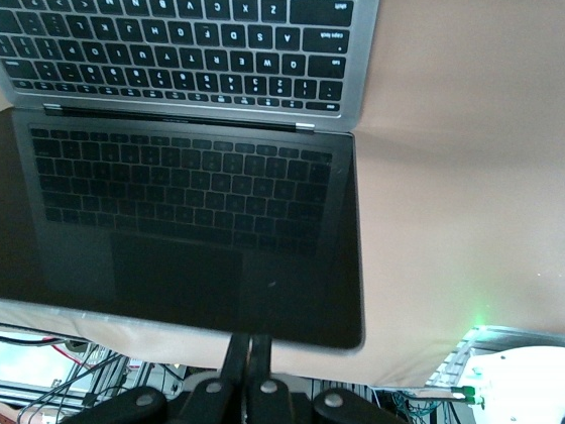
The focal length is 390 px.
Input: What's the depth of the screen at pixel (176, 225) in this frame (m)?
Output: Estimated at 0.23 m.
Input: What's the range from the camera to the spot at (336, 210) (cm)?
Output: The depth is 25 cm.
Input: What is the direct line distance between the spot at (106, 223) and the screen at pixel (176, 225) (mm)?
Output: Estimated: 42 mm.
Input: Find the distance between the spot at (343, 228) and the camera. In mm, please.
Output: Roughly 232 mm.
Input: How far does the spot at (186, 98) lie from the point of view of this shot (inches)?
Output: Roughly 12 in from the viewpoint.
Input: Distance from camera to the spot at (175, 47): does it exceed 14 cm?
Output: Yep
